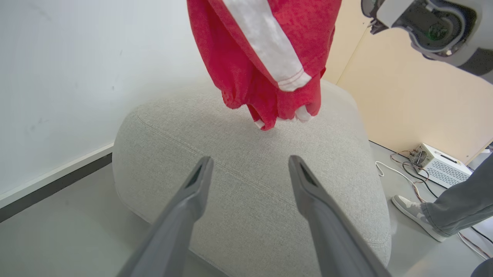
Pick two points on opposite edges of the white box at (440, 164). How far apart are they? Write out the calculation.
True size ≈ 22.6 cm
Edges: (432, 181), (446, 154)
Apparent size = √((446 − 432)² + (181 − 154)²) = 30 px
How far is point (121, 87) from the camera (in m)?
0.55
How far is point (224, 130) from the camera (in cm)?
34.3
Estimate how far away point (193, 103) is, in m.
0.39
